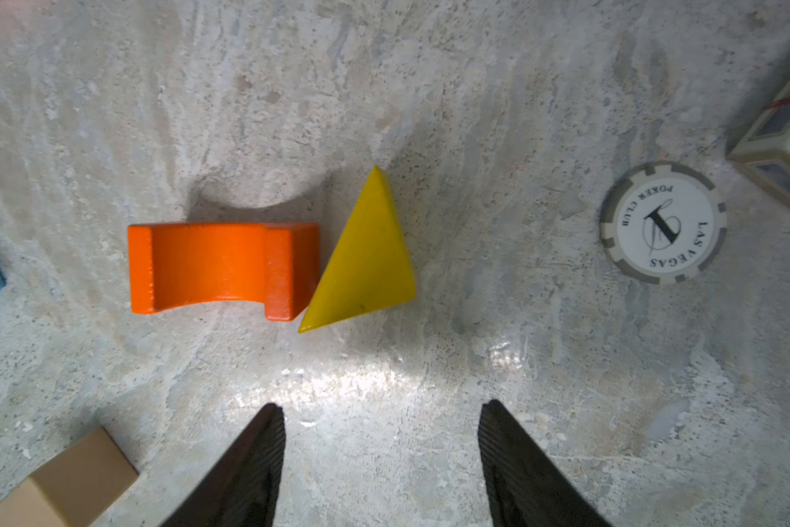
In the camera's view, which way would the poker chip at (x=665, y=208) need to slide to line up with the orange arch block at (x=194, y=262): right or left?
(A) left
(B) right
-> A
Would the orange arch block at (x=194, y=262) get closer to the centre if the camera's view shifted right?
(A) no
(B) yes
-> A
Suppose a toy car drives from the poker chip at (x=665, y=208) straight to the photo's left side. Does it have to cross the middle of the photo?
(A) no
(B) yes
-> B
